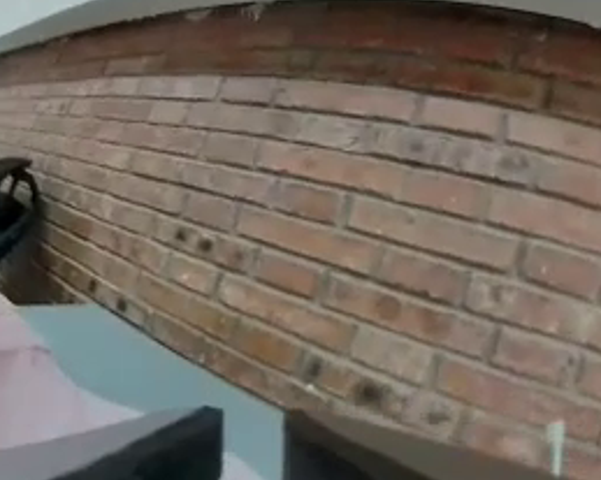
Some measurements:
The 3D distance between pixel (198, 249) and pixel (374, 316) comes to 32.4 cm.
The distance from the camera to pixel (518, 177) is 43.9 cm.
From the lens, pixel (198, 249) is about 60.7 cm away.
